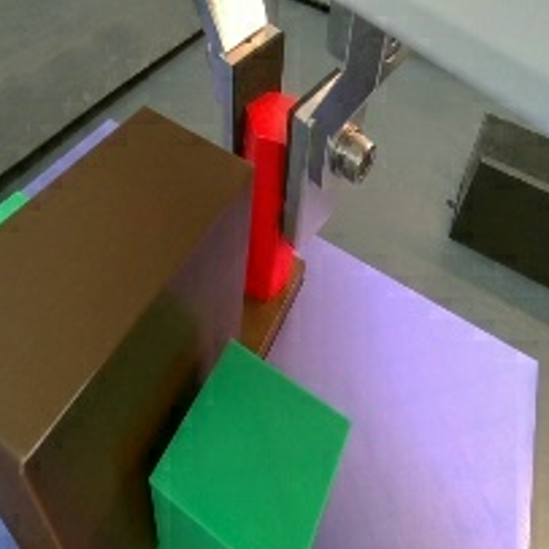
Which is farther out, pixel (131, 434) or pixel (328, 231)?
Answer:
Pixel (328, 231).
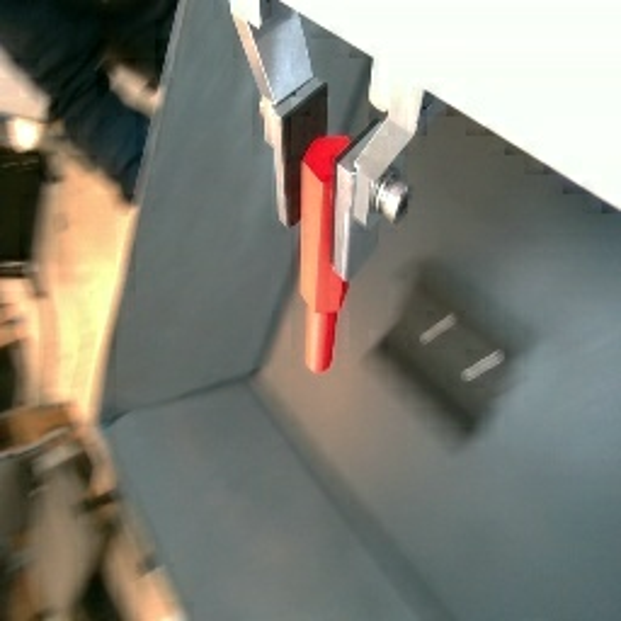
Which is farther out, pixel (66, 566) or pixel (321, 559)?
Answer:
Pixel (66, 566).
